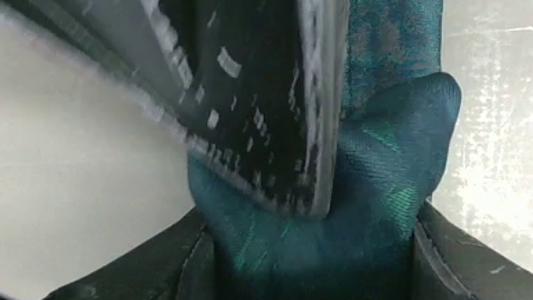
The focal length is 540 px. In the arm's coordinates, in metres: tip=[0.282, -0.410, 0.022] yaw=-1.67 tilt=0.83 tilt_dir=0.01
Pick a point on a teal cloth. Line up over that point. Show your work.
Teal cloth: pixel (300, 281)
Where the gripper would land: (315, 191)
Error right in the picture ≈ 0.001 m
Error up in the picture ≈ -0.013 m
Picture right, in the arm's axes = (cos(yaw), sin(yaw)) = (cos(-1.67), sin(-1.67)) = (-0.099, -0.995)
Picture up, in the arm's axes = (-sin(yaw), cos(yaw)) = (0.995, -0.099)
Move = error right × picture right + error up × picture up = 0.001 × (-0.099, -0.995) + (-0.013) × (0.995, -0.099) = (-0.013, 0.000) m
Target = tip + move = (0.282, -0.410) + (-0.013, 0.000) = (0.269, -0.410) m
Distance to move = √((-0.013)² + 0.000²) = 0.013 m
Lined up before moving (within 0.02 m)? 0.013 < 0.02, so yes
